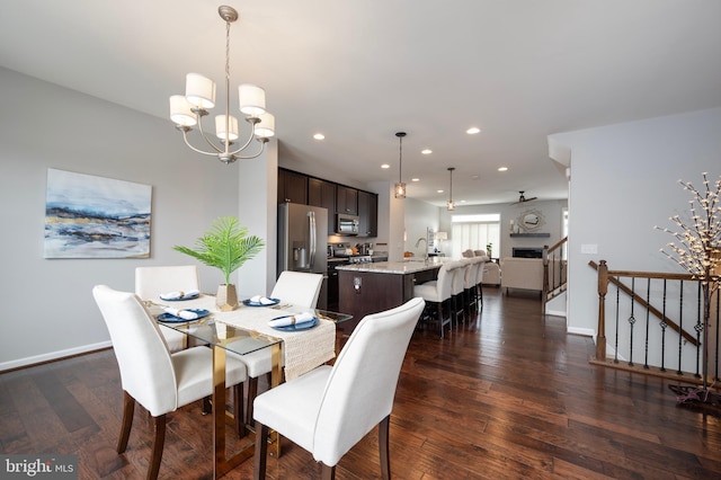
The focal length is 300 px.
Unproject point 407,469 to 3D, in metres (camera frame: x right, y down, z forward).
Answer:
(0.25, 1.22, 1.60)

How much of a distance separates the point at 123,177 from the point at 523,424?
4.39m

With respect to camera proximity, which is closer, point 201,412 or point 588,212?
point 201,412

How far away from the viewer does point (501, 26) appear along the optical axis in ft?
6.60

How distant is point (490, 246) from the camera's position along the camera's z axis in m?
10.6

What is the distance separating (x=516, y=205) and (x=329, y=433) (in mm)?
10933

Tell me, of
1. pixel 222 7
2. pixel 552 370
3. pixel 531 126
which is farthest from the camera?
pixel 531 126

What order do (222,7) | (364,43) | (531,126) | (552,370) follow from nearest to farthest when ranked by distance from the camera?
(222,7), (364,43), (552,370), (531,126)

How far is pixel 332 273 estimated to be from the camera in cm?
554

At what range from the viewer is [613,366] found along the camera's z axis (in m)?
2.95

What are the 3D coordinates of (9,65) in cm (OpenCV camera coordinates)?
(-306, -152, 262)

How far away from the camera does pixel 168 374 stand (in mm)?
1434

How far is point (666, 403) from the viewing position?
2287mm

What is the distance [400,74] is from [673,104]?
2964mm

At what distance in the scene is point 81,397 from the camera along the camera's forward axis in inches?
89.5

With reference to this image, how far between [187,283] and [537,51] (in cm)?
343

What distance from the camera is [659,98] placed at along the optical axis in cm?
301

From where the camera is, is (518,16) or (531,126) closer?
(518,16)

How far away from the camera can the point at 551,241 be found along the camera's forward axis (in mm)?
9867

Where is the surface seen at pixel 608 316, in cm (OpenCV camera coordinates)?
(306, 94, 371)

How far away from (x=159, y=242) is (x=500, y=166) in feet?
18.5

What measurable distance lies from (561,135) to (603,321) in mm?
2376
